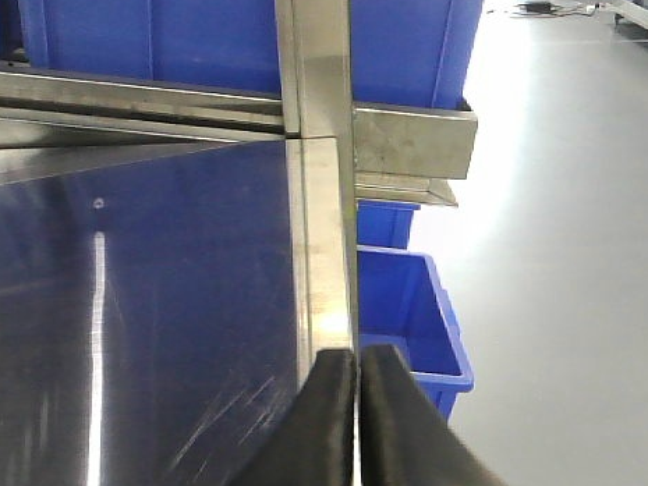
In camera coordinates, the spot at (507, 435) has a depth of 54 in.
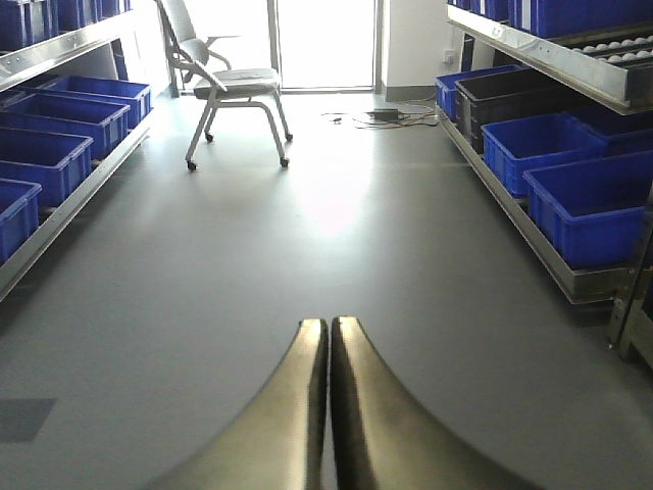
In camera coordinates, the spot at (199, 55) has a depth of 112 in.
